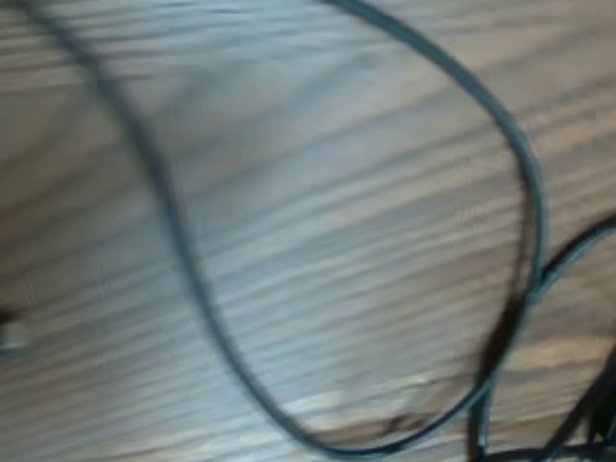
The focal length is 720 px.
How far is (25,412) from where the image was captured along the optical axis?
0.234m

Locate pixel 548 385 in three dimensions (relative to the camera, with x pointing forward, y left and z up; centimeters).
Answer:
(29.0, -9.6, -6.2)

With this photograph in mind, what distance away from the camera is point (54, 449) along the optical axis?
24.1 cm

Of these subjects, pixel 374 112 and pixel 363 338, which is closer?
pixel 374 112

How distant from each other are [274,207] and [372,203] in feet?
0.109

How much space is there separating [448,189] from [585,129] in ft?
0.181

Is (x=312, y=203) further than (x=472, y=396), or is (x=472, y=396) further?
(x=472, y=396)

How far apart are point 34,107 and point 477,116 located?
0.138 metres

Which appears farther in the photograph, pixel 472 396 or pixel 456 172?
pixel 472 396

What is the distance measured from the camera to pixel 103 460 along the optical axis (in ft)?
0.813

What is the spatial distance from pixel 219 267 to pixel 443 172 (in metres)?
0.081

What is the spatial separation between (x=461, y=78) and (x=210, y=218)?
0.304 feet

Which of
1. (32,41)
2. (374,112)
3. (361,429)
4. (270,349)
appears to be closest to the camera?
(32,41)

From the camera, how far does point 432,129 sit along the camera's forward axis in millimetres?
237

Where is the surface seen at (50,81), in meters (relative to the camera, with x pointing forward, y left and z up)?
(0.200, 0.072, 0.042)

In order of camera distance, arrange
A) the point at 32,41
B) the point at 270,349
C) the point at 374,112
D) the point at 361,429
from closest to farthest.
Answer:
1. the point at 32,41
2. the point at 374,112
3. the point at 270,349
4. the point at 361,429

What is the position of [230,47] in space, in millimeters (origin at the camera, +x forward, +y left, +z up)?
(210, 23, 54)

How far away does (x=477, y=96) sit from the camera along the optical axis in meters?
0.237

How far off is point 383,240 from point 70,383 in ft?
0.369

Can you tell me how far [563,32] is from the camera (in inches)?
9.33

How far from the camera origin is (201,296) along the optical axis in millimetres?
236

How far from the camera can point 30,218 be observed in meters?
0.212

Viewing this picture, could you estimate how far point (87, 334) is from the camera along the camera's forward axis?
23.0 cm
